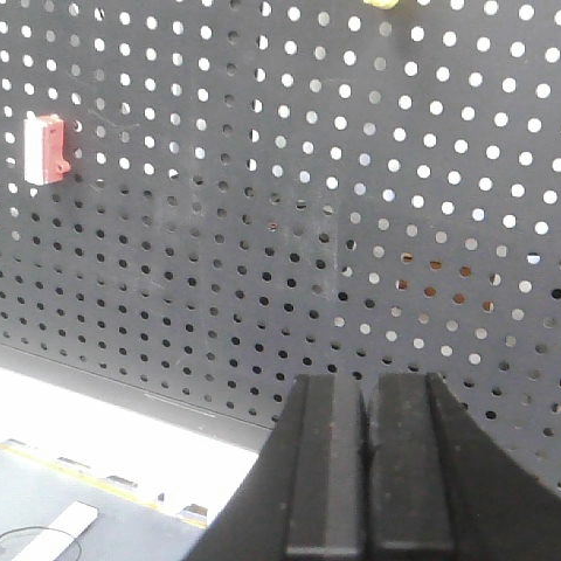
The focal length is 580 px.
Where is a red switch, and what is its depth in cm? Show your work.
Position in the image: (43, 150)
Edge pixels: (47, 115), (47, 184)
Size in the image = 184 - 115 = 69 px
Physical size ≈ 4.0 cm
Depth = focal length · physical size / size in the image = 580 · 4.0 / 69 = 33.6 cm
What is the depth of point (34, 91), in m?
0.347
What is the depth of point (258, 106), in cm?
31.6
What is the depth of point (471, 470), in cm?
7.8
